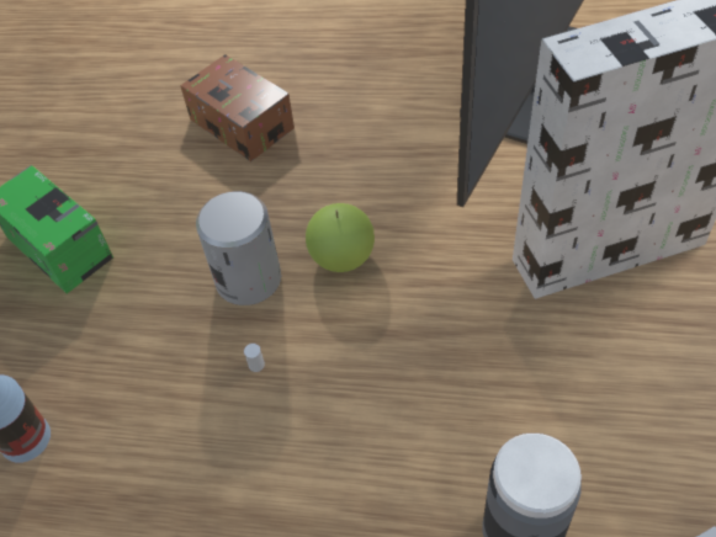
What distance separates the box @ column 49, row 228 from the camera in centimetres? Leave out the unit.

91.8

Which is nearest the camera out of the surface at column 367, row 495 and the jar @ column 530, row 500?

jar @ column 530, row 500

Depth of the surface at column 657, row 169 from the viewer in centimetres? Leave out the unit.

80.2

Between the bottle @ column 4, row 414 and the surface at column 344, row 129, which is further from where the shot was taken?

surface at column 344, row 129

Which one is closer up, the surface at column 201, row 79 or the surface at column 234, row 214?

surface at column 234, row 214

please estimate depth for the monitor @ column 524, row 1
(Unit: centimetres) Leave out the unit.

83.0

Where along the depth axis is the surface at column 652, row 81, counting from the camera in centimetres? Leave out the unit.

70.5

